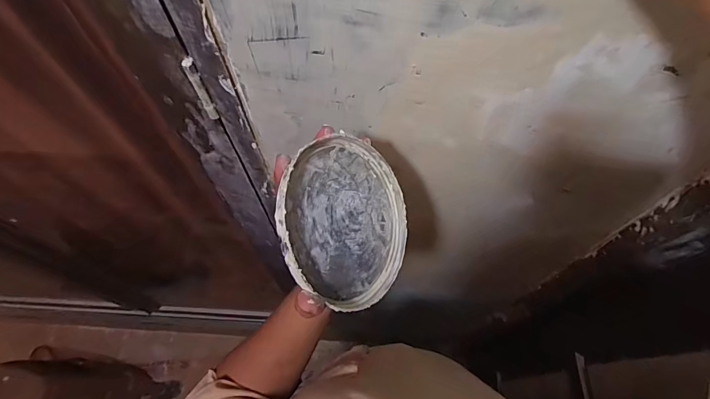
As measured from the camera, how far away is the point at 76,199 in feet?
5.251

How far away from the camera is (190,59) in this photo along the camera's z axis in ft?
1.224

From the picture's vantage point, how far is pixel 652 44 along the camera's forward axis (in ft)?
1.047

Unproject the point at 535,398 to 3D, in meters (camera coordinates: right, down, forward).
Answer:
(0.601, 0.661, 1.231)

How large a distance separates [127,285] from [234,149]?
176.9cm

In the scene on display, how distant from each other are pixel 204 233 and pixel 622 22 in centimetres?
198.2

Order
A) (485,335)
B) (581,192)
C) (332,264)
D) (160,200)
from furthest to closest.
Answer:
(160,200) > (485,335) > (581,192) > (332,264)

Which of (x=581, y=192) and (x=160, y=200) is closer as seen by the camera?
(x=581, y=192)

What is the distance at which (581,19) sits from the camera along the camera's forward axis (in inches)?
12.13

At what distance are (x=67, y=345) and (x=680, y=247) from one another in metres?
2.241

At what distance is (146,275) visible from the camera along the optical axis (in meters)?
1.905

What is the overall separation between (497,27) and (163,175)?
176.6cm

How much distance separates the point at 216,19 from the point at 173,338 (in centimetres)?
179.0

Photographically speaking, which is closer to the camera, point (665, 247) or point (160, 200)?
point (665, 247)

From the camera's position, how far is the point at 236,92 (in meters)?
0.408

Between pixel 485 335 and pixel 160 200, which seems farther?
pixel 160 200

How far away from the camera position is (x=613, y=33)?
1.039ft

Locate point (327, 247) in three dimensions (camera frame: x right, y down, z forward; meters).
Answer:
(-0.023, 0.041, 0.318)

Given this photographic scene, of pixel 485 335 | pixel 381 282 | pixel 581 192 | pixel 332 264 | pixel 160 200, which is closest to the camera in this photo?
pixel 332 264

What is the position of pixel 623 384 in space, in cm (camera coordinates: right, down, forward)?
(56.1, 38.6, 77.2)

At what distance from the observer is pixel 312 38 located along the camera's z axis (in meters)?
0.342

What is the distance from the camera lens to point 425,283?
117.4 cm

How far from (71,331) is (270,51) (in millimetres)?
1995
